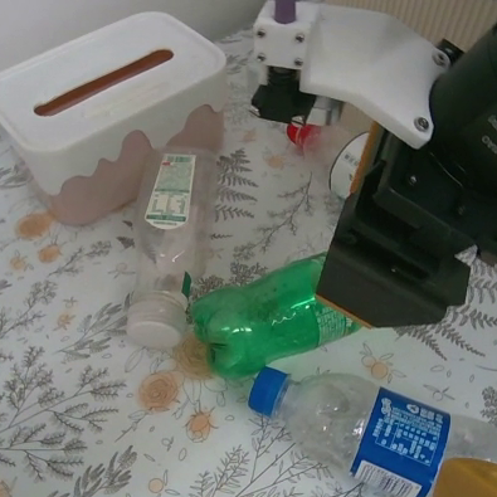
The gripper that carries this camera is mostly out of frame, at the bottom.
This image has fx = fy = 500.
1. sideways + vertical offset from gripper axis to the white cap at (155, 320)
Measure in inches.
It's 1.5 in to the left and 3.3 in down in the gripper's frame.
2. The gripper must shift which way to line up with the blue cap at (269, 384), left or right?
Pretty sure it's right.
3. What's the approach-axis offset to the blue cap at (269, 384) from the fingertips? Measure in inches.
The blue cap at (269, 384): 7.5 in.
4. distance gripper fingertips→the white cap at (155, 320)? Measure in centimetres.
roughly 24.7 cm
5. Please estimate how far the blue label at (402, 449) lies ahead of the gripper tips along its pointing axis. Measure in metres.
0.141 m.
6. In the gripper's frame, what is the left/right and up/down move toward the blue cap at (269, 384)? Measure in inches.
To line the gripper up with the blue cap at (269, 384) in its own frame, it should move 1.4 in to the right and 4.3 in down.
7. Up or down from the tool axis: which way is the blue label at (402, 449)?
It's down in the gripper's frame.
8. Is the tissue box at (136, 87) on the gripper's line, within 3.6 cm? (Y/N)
N
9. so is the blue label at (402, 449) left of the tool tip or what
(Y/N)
N
